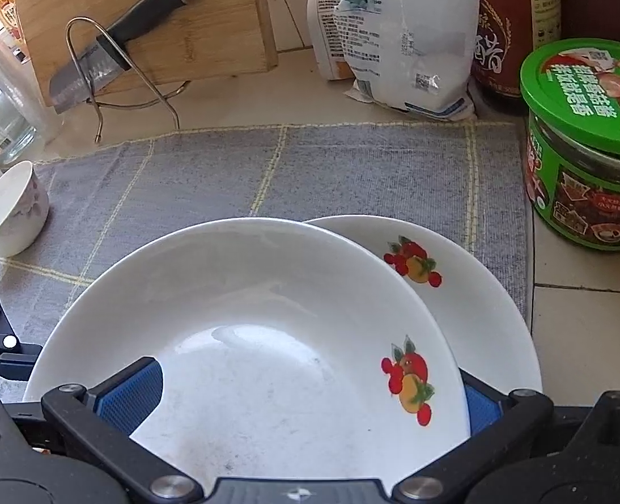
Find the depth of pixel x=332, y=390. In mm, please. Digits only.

144

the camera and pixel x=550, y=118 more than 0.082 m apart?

Yes

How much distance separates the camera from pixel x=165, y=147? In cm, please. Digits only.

37.6

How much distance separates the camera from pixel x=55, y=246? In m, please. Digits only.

0.354

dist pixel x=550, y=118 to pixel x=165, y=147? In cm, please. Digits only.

32.8

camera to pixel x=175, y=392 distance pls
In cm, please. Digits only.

15.6

